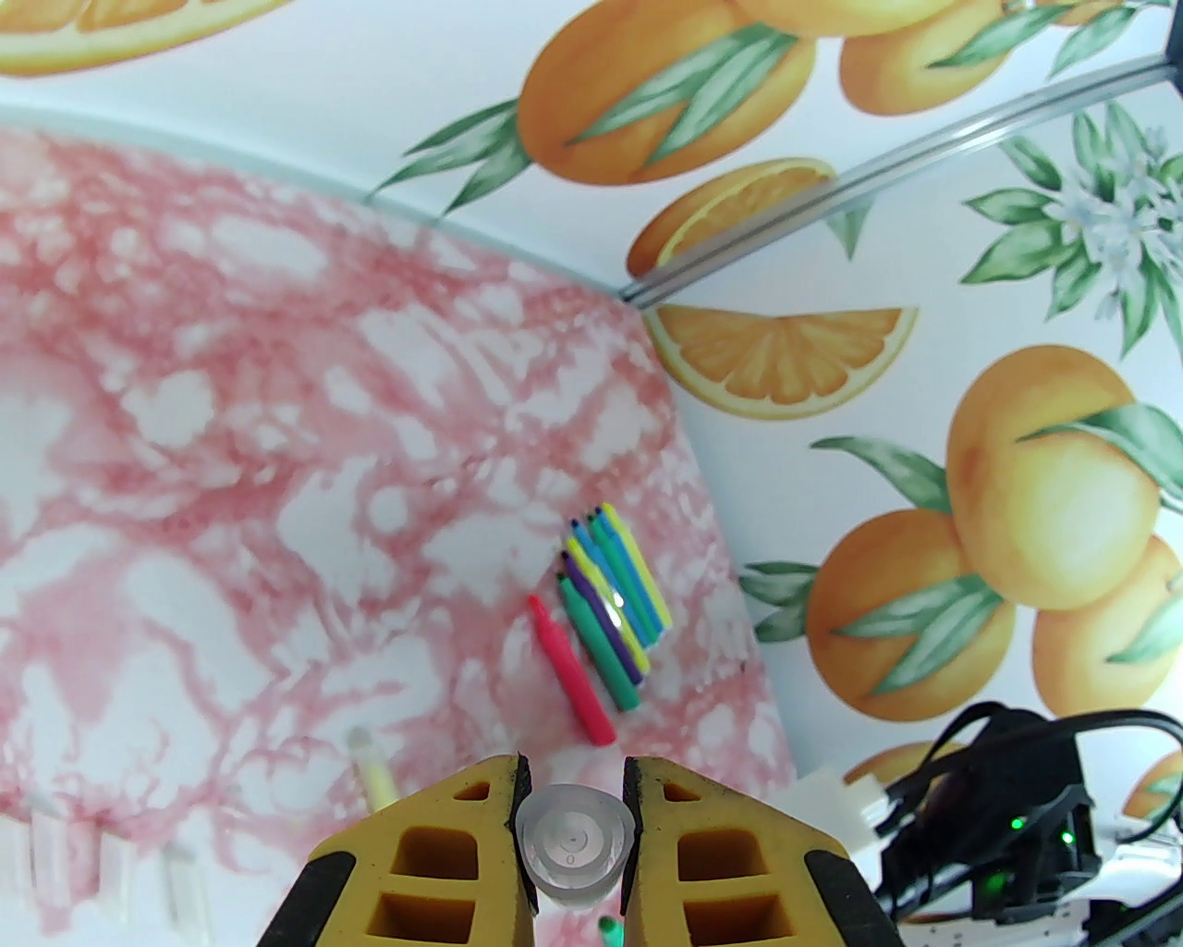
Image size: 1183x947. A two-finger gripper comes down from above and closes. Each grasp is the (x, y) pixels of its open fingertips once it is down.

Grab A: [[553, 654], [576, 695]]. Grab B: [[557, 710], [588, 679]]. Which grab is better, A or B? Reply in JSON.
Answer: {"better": "B", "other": "too_narrow"}

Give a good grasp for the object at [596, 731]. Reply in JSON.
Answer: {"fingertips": [[548, 704], [583, 656]]}

